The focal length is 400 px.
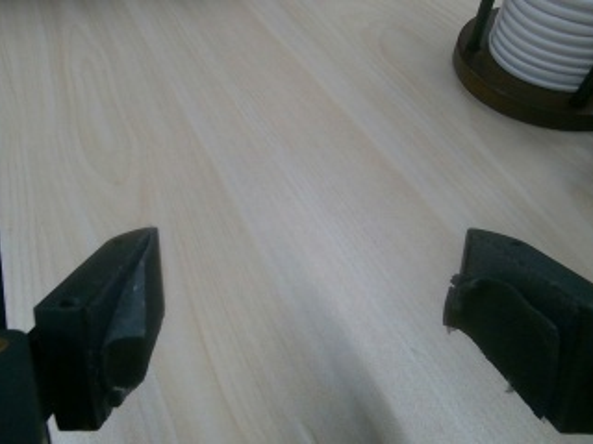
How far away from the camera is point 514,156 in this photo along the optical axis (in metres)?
0.209

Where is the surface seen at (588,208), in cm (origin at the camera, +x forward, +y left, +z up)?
(18.9, -13.1, 0.6)

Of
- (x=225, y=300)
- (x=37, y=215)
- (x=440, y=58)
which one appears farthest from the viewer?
(x=440, y=58)

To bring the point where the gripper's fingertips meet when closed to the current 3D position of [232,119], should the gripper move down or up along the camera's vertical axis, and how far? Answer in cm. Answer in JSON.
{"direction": "up", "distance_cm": 6.6}

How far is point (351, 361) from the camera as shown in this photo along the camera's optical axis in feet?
0.497

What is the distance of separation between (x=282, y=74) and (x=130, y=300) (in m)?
0.208

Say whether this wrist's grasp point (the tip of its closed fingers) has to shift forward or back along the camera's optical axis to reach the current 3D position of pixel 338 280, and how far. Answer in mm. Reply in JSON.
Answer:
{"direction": "forward", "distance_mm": 58}

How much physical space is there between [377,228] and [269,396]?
0.086 metres

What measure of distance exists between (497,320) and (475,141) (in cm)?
15.4

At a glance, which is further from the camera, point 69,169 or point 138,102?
point 138,102

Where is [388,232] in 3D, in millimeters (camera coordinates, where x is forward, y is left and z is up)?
(184, -41, -5)

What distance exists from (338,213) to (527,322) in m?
0.118

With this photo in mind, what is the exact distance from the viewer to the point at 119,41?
0.915ft

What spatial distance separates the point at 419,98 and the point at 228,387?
0.186 m

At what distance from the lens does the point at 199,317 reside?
16.2 centimetres

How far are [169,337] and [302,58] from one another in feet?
0.633

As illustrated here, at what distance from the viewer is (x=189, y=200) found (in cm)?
19.6

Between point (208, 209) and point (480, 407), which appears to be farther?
point (208, 209)

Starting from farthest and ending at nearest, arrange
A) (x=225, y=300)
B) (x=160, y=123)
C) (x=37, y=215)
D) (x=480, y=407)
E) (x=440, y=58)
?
(x=440, y=58), (x=160, y=123), (x=37, y=215), (x=225, y=300), (x=480, y=407)

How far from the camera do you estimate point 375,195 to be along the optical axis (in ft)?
0.644

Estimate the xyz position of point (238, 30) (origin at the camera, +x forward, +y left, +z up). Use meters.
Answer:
(0.283, 0.042, 0.136)

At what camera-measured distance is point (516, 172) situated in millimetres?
202

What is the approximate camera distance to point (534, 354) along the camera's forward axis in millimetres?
75

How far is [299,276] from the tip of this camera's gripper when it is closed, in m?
0.062

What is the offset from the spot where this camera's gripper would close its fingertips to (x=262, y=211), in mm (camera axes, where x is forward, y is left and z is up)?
(79, 18, 11)

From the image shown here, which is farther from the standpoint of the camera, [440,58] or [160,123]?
[440,58]

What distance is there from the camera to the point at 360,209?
0.192 meters
